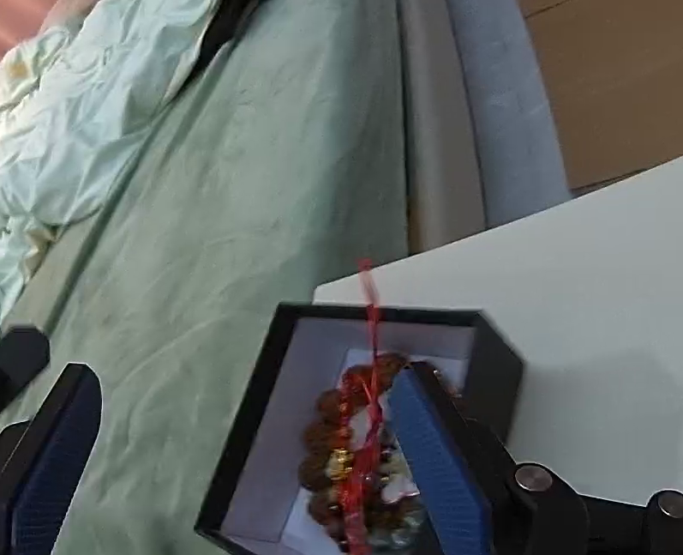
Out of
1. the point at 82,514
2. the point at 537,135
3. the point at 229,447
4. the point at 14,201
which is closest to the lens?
the point at 229,447

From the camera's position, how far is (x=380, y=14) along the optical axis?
582 mm

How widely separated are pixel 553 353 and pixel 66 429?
19.1 cm

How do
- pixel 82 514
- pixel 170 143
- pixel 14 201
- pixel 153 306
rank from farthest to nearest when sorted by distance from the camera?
pixel 14 201 > pixel 170 143 > pixel 153 306 > pixel 82 514

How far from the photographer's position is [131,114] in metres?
0.613

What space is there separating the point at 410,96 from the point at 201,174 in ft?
0.930

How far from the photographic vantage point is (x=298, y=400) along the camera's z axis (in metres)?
0.249

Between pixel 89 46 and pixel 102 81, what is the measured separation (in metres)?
0.311

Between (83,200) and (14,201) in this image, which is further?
(14,201)

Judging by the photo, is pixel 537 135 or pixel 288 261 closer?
pixel 288 261

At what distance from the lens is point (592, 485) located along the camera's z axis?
17.8 centimetres

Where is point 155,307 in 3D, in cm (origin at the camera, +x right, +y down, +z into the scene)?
(-15.4, 2.7, 42.3)

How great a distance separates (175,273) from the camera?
1.409 feet

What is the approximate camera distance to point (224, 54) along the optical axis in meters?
0.587

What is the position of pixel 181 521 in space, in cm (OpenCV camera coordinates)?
(-9.2, 15.2, 29.1)

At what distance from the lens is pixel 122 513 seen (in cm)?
31.8

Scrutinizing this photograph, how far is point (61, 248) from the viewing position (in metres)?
0.655

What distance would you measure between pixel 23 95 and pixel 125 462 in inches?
48.24

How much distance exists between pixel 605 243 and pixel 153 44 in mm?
585

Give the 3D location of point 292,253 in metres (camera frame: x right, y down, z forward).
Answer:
(-0.033, -0.016, 0.354)

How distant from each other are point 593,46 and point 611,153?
0.239 meters

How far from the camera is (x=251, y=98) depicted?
50.3cm

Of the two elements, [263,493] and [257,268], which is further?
[257,268]
